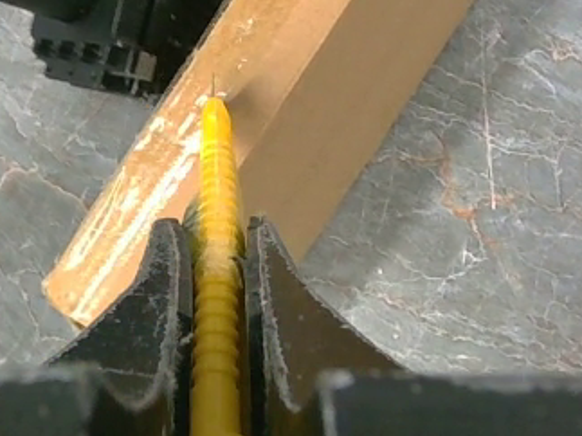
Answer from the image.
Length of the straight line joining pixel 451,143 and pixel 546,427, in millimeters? 297 mm
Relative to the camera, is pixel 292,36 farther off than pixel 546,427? yes
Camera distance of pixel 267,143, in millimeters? 219 mm
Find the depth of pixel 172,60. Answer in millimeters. 266 mm
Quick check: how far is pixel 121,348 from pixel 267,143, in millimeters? 138 mm
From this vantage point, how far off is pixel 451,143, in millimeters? 326 mm
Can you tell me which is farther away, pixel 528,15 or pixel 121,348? pixel 528,15
